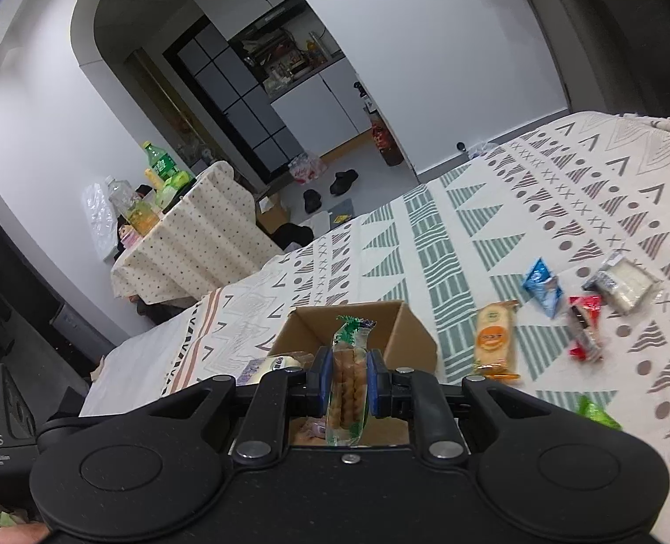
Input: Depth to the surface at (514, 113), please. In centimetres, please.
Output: 128.0 centimetres
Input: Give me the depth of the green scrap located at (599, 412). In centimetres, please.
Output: 16.9 centimetres
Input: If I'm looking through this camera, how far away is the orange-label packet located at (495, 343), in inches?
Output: 11.0 inches
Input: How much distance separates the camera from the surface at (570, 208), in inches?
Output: 14.1 inches
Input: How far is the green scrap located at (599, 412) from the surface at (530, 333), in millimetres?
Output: 126 millimetres
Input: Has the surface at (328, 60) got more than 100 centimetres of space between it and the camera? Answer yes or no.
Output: yes
